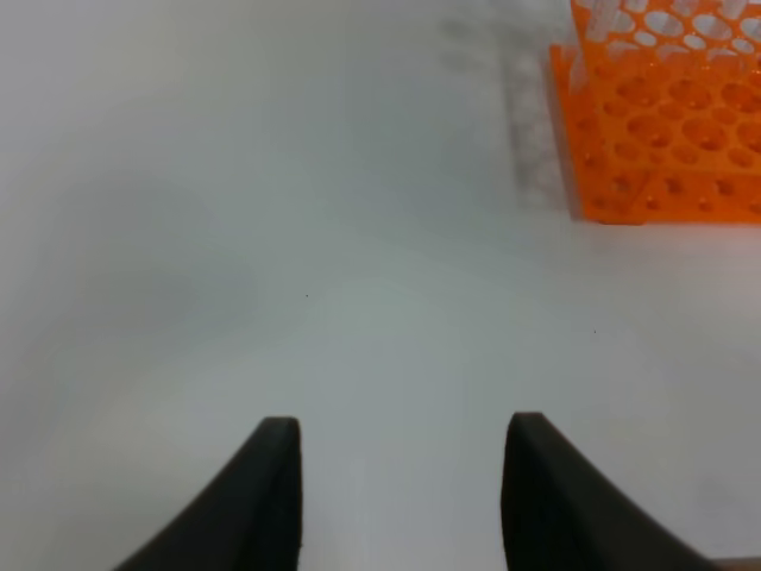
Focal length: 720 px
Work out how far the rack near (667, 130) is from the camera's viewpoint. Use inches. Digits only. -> 18.9
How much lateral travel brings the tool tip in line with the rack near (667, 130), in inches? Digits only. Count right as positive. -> 7.2
